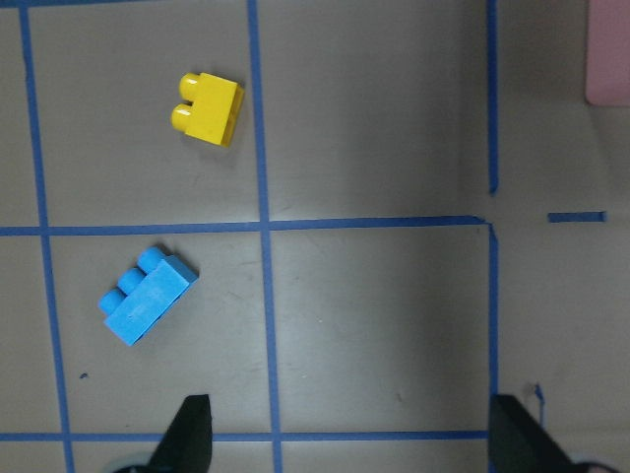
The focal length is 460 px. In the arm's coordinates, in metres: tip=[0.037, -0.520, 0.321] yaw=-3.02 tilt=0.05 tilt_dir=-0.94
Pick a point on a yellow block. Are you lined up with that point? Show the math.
Yellow block: at (215, 98)
Spot straight below the gripper: (339, 270)
Gap right in the image: about -0.117 m
Gap up in the image: about 0.175 m
Image right, in the arm's axes = (cos(yaw), sin(yaw)) = (cos(-3.02), sin(-3.02)) = (-0.993, -0.121)
Image up, in the arm's axes = (-sin(yaw), cos(yaw)) = (0.121, -0.993)
Move = gap right * image right + gap up * image up = -0.117 * (-0.993, -0.121) + 0.175 * (0.121, -0.993) = (0.137, -0.160) m
Goal = tip + move = (0.037, -0.520) + (0.137, -0.160) = (0.174, -0.680) m
Distance to move = sqrt(0.137^2 + (-0.160)^2) = 0.211 m
Lined up (within 0.02 m)? 0.211 >= 0.02, so no
